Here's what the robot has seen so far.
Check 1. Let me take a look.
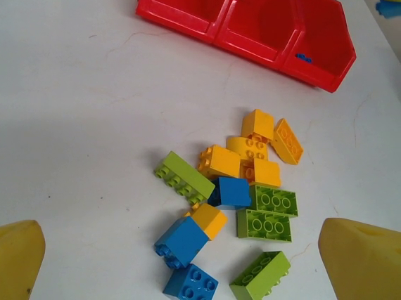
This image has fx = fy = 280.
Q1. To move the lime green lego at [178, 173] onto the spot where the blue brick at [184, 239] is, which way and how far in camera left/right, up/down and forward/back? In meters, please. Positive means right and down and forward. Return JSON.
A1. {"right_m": 0.006, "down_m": 0.061, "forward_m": -0.027}

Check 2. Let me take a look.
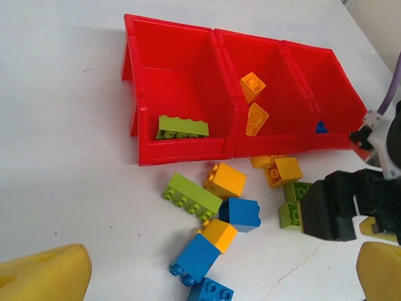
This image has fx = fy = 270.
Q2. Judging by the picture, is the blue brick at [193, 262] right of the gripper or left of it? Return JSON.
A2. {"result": "left"}

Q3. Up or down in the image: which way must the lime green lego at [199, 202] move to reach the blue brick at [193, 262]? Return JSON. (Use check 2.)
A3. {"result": "down"}

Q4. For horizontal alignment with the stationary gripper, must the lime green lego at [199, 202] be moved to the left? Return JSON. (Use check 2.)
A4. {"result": false}

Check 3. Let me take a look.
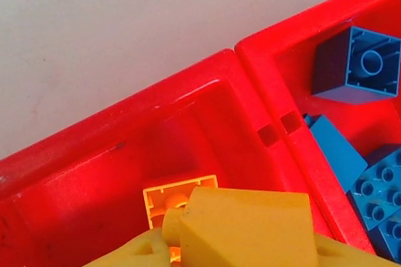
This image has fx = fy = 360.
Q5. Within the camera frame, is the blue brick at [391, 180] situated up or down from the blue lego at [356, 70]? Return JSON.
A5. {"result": "down"}

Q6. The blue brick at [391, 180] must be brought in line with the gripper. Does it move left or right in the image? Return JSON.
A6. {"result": "left"}

